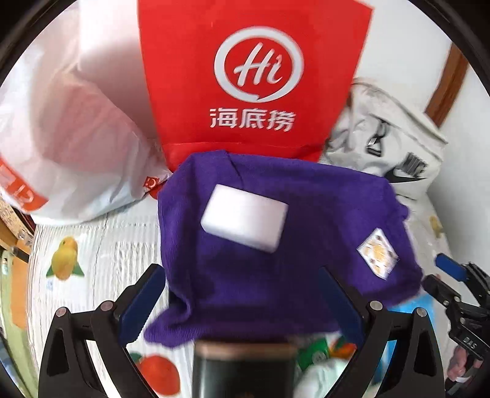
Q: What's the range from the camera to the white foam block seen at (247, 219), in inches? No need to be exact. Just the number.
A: 7
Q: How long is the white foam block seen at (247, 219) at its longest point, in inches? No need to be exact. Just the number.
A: 3
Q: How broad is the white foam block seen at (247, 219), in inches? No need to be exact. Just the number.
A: 2
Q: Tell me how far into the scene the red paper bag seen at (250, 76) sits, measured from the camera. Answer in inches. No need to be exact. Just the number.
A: 6
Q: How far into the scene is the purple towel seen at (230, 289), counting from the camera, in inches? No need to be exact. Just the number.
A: 7
